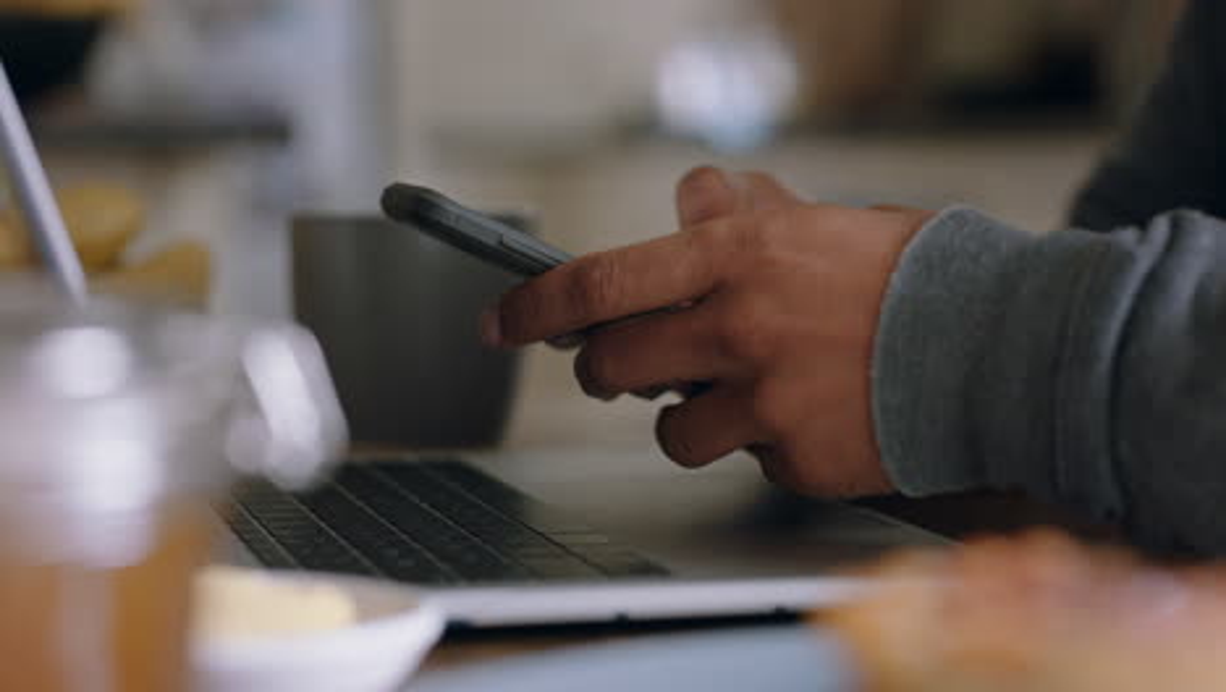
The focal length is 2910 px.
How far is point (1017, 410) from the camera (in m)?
1.039
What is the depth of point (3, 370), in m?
0.646
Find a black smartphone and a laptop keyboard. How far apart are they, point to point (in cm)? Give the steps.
Black smartphone: pixel (470, 231), depth: about 101.6 cm
Laptop keyboard: pixel (428, 528), depth: about 102.5 cm
Offset across the image: about 10.5 cm
Depth offset = 102.5 - 101.6 = 0.9 cm
Distance = sqrt(offset across the image^2 + depth offset^2) = sqrt(10.5^2 + 0.9^2) = 10.5 cm
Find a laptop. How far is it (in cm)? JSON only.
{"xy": [567, 538], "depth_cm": 101.5}
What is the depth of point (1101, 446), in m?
1.022
